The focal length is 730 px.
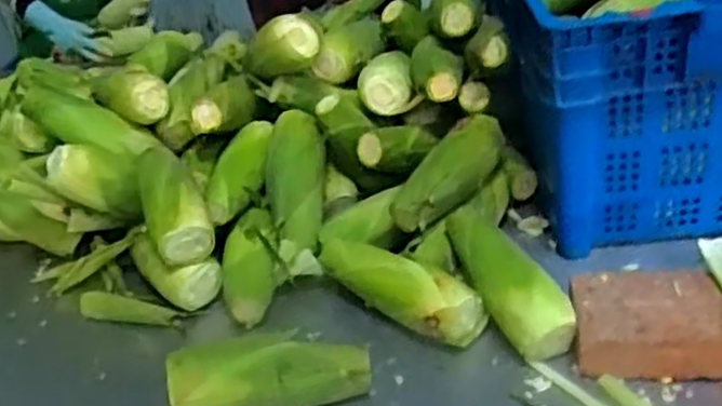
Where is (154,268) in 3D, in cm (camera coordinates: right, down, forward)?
(-24.6, 7.8, 87.0)

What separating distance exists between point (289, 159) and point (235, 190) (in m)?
0.082

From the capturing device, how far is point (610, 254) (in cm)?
88.9

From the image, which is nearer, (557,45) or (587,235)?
(557,45)

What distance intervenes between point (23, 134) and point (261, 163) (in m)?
0.303

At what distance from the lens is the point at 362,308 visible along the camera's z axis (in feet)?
2.661

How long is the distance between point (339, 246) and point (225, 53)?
406mm

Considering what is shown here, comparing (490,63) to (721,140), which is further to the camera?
(490,63)

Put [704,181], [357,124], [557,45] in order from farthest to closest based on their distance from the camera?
[357,124] → [704,181] → [557,45]

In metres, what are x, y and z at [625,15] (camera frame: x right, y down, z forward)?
(0.260, -0.185, 0.722)

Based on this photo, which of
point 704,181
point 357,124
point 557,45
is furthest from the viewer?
point 357,124

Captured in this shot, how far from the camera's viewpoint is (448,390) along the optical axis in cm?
73.4

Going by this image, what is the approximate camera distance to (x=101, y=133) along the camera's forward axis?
2.999ft

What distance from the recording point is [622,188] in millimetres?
836

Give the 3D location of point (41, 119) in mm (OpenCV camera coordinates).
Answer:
(-397, -104, 912)

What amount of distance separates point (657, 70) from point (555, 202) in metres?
0.204

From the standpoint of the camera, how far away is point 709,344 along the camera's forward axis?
0.683 metres

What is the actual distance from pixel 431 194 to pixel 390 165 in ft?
0.320

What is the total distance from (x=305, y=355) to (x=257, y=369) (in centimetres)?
4.6

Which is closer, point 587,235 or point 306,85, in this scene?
point 587,235

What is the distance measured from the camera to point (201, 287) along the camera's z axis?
34.08 inches

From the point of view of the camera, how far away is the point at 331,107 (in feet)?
3.047

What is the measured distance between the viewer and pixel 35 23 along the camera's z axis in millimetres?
1845
